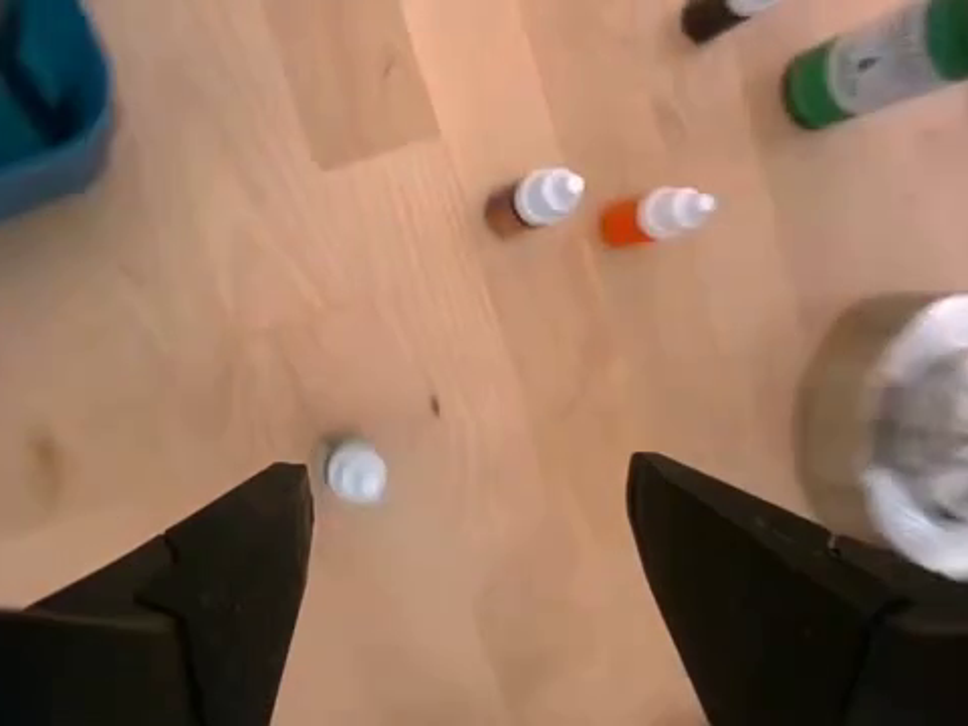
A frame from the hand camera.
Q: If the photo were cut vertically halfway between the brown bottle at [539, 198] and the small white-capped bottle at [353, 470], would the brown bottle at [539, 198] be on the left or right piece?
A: right
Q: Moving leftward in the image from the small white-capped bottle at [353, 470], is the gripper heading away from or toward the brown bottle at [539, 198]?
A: away from
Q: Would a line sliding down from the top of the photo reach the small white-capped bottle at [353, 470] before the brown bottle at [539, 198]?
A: no
